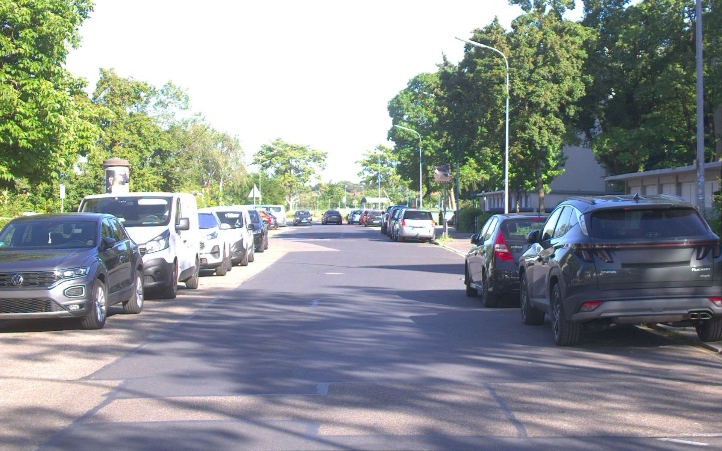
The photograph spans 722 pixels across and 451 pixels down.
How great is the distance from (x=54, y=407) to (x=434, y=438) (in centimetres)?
336

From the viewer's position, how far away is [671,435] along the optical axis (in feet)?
29.4

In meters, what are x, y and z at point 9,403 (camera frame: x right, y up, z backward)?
(-2.92, -1.52, -10.78)

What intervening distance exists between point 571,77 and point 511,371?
152ft

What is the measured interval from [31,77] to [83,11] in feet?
7.54

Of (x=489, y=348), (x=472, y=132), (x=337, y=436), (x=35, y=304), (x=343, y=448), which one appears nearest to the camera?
(x=343, y=448)

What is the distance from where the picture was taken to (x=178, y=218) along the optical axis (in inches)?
933

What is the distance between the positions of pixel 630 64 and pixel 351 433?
167 ft

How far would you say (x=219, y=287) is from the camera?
27.7 m

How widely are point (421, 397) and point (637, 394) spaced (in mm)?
1878

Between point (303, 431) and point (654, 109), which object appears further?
point (654, 109)

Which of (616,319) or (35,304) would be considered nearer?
(616,319)

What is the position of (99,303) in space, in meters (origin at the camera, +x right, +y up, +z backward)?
(-3.30, -1.04, -16.38)

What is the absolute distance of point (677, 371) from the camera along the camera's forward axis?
12.6 meters

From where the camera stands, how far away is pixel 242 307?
2122cm

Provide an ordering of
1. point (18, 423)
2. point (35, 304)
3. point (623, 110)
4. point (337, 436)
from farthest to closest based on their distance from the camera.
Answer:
point (623, 110), point (35, 304), point (18, 423), point (337, 436)

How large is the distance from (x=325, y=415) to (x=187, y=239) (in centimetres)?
1362

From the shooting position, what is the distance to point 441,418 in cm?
960

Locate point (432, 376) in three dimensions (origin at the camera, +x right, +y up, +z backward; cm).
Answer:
(70, -146, -1218)

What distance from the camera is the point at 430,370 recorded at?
12643 millimetres

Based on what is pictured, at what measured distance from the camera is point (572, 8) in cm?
6108

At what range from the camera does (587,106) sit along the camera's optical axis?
59993 millimetres

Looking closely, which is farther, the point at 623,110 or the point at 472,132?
the point at 623,110
